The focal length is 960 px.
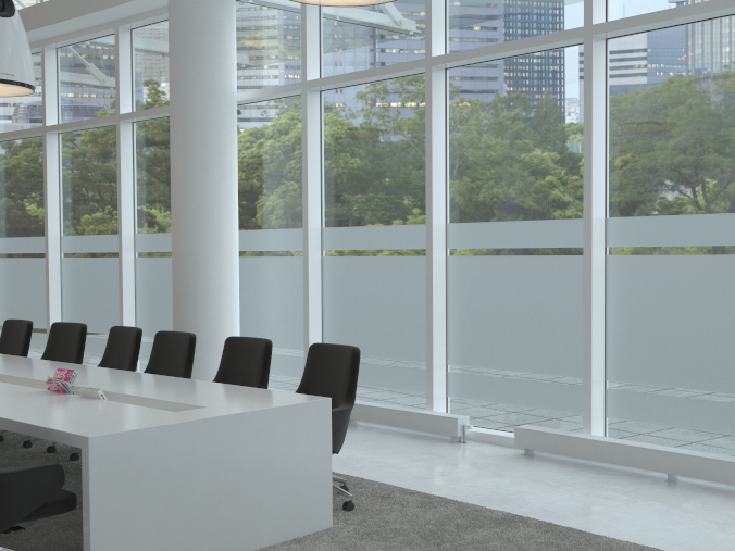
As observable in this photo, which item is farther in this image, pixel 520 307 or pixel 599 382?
pixel 520 307

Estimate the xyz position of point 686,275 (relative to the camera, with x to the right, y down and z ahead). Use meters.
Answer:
(2.23, 0.00, 6.66)

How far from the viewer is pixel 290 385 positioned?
32.1ft

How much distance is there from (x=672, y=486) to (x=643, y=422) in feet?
2.45

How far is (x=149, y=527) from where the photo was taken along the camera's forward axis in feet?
14.7

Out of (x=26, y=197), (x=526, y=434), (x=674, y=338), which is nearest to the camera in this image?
(x=674, y=338)

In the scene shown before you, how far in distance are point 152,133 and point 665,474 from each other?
23.6 feet

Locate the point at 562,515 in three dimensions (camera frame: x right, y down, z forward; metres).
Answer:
(1.14, 1.41, 5.59)

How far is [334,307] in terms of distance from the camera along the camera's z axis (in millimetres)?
9302

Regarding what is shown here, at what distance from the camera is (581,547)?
4928 mm

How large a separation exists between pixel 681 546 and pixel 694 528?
0.36m

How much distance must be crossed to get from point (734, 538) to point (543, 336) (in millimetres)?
2715

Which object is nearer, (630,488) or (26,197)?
(630,488)

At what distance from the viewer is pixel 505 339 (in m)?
7.85

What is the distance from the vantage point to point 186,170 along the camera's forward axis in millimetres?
9402

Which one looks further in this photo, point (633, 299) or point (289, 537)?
point (633, 299)

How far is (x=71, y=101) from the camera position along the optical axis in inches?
488

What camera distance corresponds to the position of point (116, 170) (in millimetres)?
11778

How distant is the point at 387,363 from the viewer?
347 inches

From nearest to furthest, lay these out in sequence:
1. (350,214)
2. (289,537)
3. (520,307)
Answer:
(289,537)
(520,307)
(350,214)

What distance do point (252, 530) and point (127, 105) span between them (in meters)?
7.68

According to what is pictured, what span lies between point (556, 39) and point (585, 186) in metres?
1.14

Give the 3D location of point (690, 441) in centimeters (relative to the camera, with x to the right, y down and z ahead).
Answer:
(226, 116, 666)
